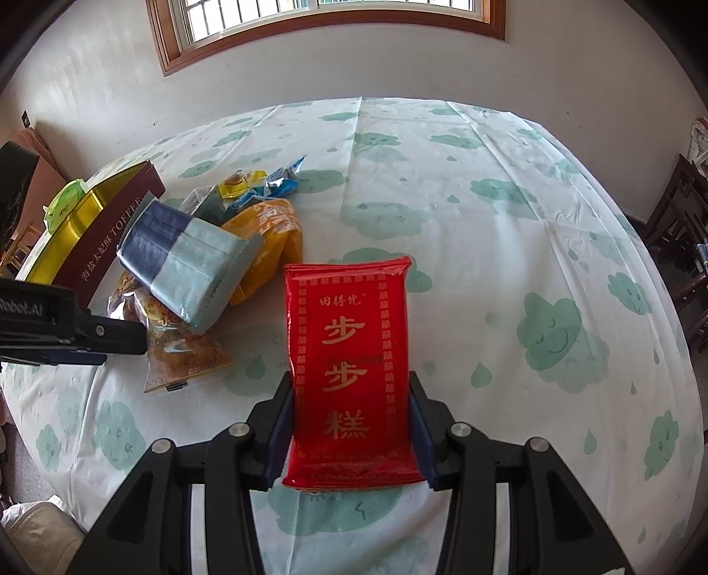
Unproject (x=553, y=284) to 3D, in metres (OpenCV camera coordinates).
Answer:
(0.144, -0.015, 0.150)

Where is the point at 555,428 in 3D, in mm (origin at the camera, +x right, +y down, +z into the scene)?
(109, 65, 101)

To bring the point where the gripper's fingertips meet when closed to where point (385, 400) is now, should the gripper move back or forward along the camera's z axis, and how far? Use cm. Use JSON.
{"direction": "back", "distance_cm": 3.0}

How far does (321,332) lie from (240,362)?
0.193ft

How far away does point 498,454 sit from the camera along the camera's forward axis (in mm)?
66

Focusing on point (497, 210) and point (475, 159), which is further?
point (475, 159)

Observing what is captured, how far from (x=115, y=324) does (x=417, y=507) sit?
6.62 inches

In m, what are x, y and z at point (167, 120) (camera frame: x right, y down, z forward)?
(-0.959, -0.987, 0.947)

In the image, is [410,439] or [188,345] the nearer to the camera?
[410,439]

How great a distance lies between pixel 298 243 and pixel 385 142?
0.21 meters

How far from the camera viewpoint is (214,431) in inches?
4.63

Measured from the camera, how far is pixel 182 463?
0.199ft

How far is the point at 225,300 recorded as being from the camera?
13.0 cm

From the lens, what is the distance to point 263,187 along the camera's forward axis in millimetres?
203

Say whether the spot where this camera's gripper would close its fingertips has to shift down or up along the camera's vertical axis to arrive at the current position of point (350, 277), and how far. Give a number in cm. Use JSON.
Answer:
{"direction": "up", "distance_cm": 4.9}

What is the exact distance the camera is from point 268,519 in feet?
0.30

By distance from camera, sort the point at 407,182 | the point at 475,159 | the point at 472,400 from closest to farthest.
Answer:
1. the point at 472,400
2. the point at 407,182
3. the point at 475,159

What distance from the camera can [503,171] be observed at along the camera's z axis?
234 millimetres

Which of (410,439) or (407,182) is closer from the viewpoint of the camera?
(410,439)

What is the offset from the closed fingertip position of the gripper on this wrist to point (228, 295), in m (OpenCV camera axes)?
(-0.063, -0.042, 0.001)

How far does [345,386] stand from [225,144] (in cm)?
41.3

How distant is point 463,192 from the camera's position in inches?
8.30

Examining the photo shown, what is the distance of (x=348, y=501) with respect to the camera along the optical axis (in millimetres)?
97

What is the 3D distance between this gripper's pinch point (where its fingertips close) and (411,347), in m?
0.04

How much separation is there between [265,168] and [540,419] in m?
0.32

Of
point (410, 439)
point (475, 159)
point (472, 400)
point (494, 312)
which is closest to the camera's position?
point (410, 439)
